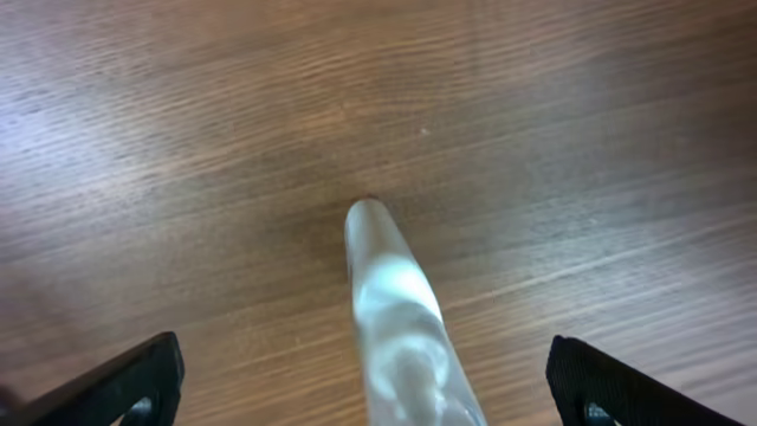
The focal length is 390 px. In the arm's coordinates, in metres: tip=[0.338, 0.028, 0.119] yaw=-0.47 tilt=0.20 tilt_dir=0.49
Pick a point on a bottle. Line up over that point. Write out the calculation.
Bottle: pixel (419, 394)
Where the gripper would land: (363, 291)
Gap right in the image ≈ 0.013 m
Gap up in the image ≈ -0.017 m
Image right, in the arm's axes = (cos(yaw), sin(yaw)) = (cos(-0.47), sin(-0.47)) = (0.892, -0.453)
Image up, in the arm's axes = (-sin(yaw), cos(yaw)) = (0.453, 0.892)
Move = gap right · image right + gap up · image up = 0.013 · (0.892, -0.453) + (-0.017) · (0.453, 0.892) = (0.004, -0.021) m
Goal = tip + move = (0.338, 0.028) + (0.004, -0.021) = (0.342, 0.007) m
Distance to move = √(0.004² + (-0.021)²) = 0.021 m
Lined up to begin with (within 0.02 m)? 0.021 ≥ 0.02, so no
